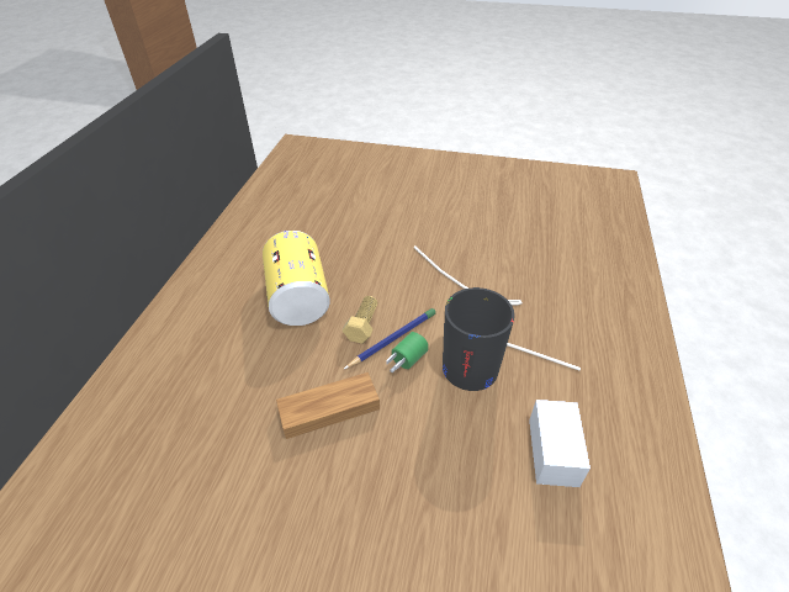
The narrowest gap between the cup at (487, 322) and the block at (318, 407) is 0.085 metres.
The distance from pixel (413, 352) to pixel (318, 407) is 0.124 metres.
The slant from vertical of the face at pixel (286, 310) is 0 degrees.
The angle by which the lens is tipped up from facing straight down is 46 degrees.
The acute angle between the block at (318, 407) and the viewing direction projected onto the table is 70 degrees.
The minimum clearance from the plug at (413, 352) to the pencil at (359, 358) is 0.013 metres.
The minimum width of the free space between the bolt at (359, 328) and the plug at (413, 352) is 0.034 metres.
